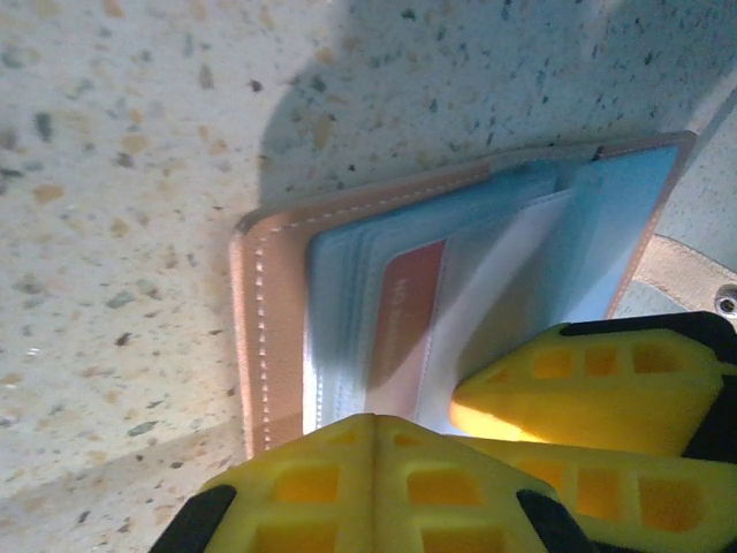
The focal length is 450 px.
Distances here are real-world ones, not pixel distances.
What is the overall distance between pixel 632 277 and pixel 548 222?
84 millimetres

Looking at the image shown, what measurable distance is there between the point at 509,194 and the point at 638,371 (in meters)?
0.055

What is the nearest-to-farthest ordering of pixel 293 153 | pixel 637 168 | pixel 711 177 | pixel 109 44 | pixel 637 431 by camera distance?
pixel 109 44 < pixel 293 153 < pixel 637 431 < pixel 637 168 < pixel 711 177

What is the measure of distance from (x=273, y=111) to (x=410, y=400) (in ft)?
0.253

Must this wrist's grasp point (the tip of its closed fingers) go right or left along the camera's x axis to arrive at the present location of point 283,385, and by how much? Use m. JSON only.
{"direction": "left", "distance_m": 0.018}

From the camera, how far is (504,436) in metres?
0.123

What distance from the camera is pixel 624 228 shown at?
154 millimetres

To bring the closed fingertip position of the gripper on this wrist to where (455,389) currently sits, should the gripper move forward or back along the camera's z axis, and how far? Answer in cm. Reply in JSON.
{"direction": "forward", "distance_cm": 3.1}

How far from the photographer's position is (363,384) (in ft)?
0.326

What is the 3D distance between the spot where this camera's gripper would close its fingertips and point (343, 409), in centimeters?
1.1

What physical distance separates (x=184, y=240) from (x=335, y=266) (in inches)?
1.02

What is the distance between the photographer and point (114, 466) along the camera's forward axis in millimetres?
78

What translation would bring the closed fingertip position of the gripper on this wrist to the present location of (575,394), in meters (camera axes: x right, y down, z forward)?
(0.049, -0.006, 0.014)

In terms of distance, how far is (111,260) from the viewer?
0.199ft

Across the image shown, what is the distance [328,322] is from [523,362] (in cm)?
6.4

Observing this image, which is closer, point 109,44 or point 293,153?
point 109,44

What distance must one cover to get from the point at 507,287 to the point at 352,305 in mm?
51

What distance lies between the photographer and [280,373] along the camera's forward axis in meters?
0.086

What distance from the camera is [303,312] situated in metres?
0.082

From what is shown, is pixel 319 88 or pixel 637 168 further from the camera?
pixel 637 168

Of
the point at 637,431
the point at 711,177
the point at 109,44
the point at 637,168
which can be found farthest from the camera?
the point at 711,177

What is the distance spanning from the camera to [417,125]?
8.3cm

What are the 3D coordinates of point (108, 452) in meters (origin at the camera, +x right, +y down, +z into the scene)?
(-0.044, 0.030, 0.076)

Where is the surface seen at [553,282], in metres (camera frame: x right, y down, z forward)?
(0.056, 0.002, 0.136)

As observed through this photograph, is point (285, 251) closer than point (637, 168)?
Yes

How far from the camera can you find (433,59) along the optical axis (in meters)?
0.079

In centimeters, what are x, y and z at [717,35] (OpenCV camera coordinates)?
(11.5, -7.9, 14.6)
